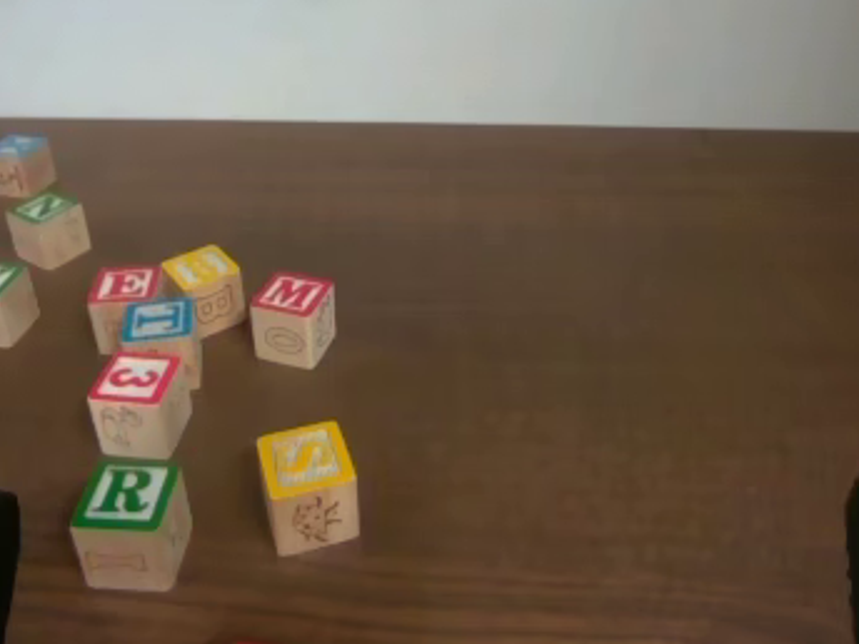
**Question:** teleop here, will the green block at column 128, row 495 fit between the pads at 63 mm open? Answer yes or no.
**Answer:** yes

